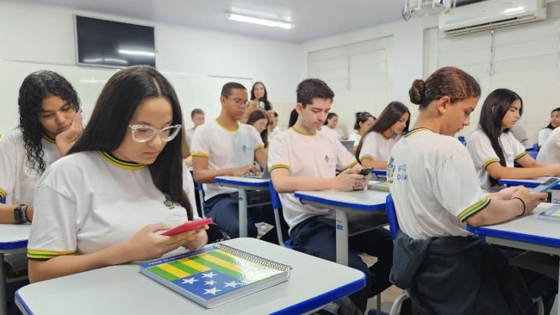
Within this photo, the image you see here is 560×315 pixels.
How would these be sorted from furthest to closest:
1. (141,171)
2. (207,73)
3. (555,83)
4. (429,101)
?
1. (207,73)
2. (555,83)
3. (429,101)
4. (141,171)

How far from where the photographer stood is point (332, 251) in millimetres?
2073

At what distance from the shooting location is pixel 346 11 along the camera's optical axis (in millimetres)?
7037

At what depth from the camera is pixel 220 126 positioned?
3.35 metres

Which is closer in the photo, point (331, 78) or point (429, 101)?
point (429, 101)

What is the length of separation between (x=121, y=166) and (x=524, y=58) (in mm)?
6583

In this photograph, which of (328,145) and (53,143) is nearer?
(53,143)

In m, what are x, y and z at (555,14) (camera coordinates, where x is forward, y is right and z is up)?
(5.83, 3.89, 2.03)

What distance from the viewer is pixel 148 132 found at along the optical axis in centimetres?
116

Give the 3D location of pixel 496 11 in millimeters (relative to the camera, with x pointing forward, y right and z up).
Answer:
(6062, 3186, 2147)

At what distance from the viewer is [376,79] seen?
8.10 meters

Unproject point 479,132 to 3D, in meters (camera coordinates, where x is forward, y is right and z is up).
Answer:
(2.87, 1.39, 0.18)

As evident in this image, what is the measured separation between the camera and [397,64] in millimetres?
7647

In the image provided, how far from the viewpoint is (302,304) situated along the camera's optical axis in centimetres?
85

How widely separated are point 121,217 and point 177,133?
0.29 metres

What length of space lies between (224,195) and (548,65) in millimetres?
5378

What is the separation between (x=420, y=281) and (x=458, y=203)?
337 mm

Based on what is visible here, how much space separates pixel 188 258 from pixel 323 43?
27.9 feet

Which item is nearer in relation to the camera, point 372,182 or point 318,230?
point 318,230

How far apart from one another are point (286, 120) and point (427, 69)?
3360 millimetres

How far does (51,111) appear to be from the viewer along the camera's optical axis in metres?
1.80

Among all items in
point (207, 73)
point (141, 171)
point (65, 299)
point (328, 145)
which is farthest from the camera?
point (207, 73)

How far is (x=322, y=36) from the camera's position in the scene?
29.3 feet
